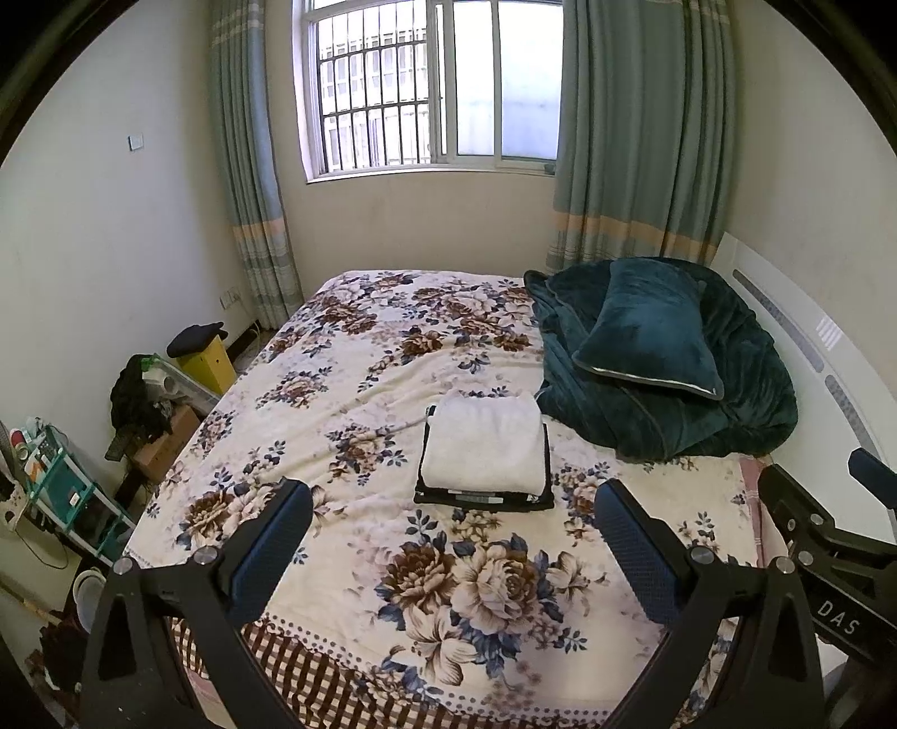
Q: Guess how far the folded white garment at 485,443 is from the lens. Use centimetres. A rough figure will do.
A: It's about 71 centimetres away.
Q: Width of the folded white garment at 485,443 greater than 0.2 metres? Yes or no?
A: Yes.
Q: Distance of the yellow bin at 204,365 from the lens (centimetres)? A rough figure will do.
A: Maybe 150 centimetres.
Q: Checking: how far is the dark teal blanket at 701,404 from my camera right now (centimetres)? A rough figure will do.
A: 71 centimetres, roughly.
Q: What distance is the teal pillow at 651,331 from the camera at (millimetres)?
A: Around 791 millimetres.
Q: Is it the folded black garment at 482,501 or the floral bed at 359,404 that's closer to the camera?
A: Going with the folded black garment.
